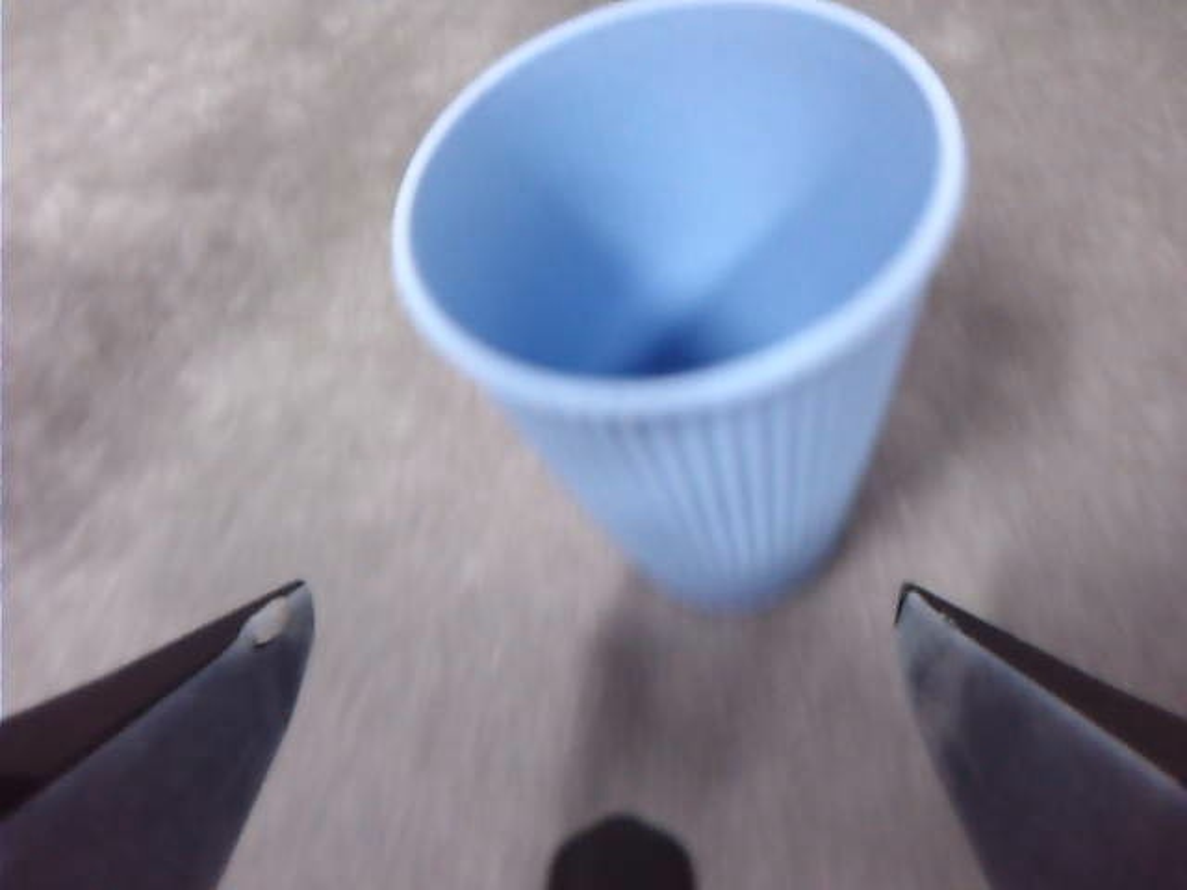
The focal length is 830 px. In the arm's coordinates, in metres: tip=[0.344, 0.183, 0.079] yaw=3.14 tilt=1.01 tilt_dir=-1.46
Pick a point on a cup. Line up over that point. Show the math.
Cup: pixel (674, 223)
Where the gripper would land: (654, 727)
Gap right in the picture ≈ 0.015 m
Gap up in the picture ≈ 0.080 m
Picture right, in the arm's axes = (cos(yaw), sin(yaw)) = (cos(3.14), sin(3.14)) = (-1.000, 0.002)
Picture up, in the arm's axes = (-sin(yaw), cos(yaw)) = (-0.002, -1.000)
Move = gap right × picture right + gap up × picture up = 0.015 × (-1.000, 0.002) + 0.080 × (-0.002, -1.000) = (-0.015, -0.080) m
New position = tip + move = (0.344, 0.183) + (-0.015, -0.080) = (0.329, 0.103) m
Length of the move = √((-0.015)² + (-0.080)²) = 0.081 m
Lined up to begin with (within 0.02 m)? 0.081 ≥ 0.02, so no
